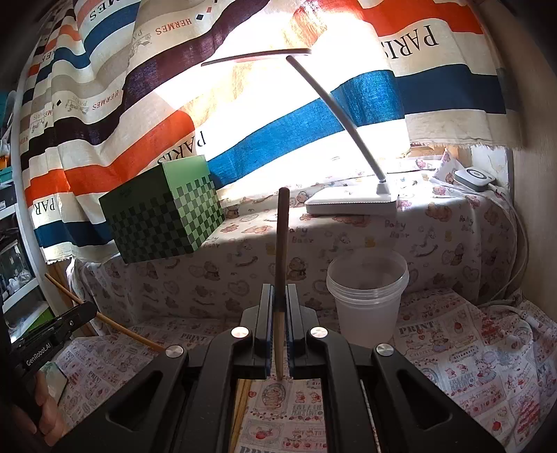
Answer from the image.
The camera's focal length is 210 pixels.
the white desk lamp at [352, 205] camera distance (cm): 25.8
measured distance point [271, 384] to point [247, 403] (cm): 3.9
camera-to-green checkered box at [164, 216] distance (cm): 26.8
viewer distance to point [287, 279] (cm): 30.5
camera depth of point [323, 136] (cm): 32.1
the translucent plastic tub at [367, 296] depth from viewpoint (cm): 19.1
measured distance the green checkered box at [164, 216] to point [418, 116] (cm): 41.2
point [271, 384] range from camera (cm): 21.3
